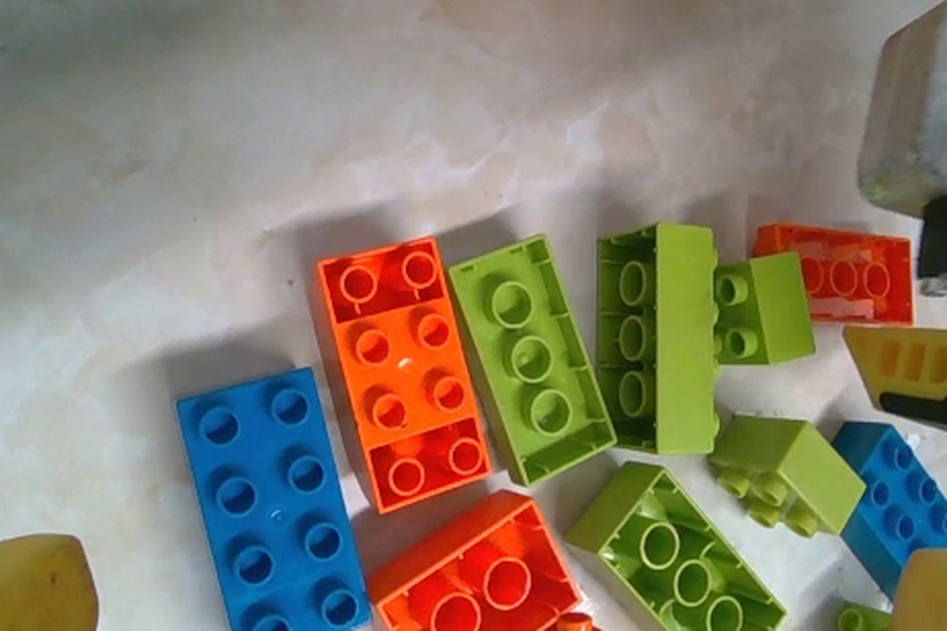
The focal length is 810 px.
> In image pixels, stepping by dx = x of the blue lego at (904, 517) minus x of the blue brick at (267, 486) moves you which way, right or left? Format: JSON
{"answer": "right"}
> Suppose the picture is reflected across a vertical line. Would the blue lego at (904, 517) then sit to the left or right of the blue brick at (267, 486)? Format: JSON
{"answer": "left"}
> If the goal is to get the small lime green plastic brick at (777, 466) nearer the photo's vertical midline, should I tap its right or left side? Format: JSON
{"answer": "right"}
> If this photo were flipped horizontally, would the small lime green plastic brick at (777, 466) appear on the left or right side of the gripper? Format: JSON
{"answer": "left"}
